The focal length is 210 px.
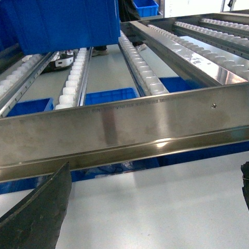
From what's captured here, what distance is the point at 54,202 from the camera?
0.276 feet

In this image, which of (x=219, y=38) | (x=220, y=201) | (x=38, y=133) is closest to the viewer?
(x=38, y=133)

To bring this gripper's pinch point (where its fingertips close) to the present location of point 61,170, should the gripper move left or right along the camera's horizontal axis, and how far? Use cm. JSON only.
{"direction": "left", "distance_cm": 4.1}

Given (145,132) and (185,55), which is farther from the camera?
(185,55)

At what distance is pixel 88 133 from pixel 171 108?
108mm

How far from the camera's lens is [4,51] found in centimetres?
65.6

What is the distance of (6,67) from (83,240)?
53.1 cm

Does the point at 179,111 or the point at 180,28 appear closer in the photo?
the point at 179,111

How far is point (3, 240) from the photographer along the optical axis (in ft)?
0.213

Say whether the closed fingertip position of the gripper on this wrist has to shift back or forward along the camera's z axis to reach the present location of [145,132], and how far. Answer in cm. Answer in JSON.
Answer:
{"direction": "forward", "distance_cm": 17.2}

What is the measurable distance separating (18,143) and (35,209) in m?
0.207

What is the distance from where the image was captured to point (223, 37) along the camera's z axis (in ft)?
2.273

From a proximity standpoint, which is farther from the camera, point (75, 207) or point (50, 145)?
point (75, 207)

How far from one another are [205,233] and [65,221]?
20.8 centimetres

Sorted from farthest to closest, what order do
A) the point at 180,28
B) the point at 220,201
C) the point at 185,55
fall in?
the point at 180,28 → the point at 185,55 → the point at 220,201

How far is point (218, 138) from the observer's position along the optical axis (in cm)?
28.6

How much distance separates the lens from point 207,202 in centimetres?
32.0

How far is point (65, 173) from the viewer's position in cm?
9.5

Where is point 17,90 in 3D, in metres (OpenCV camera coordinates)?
(-0.230, -0.075, 0.467)

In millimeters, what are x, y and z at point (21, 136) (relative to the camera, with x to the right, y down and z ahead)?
(-122, 14, 254)

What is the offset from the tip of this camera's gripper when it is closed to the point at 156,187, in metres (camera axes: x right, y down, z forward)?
(0.041, 0.083, 0.251)

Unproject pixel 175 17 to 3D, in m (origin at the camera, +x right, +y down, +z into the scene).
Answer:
(0.267, -0.562, 1.090)

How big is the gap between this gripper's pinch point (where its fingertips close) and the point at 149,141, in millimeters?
181

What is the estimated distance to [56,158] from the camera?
276mm

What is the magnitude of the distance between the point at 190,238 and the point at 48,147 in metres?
0.229

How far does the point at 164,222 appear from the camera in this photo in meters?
0.304

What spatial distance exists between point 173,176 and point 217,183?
0.245ft
